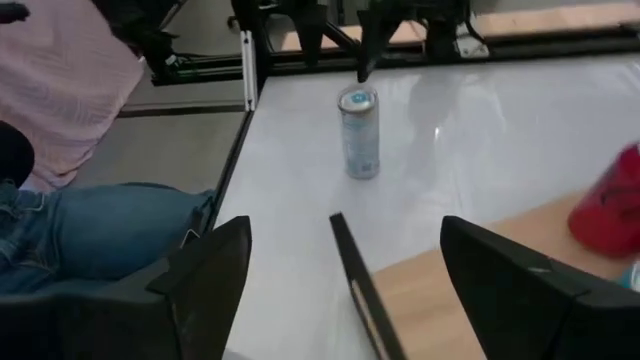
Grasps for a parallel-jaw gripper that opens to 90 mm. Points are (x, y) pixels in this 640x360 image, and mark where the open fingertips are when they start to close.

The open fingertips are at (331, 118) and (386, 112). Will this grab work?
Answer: Yes

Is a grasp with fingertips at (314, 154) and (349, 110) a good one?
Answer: No

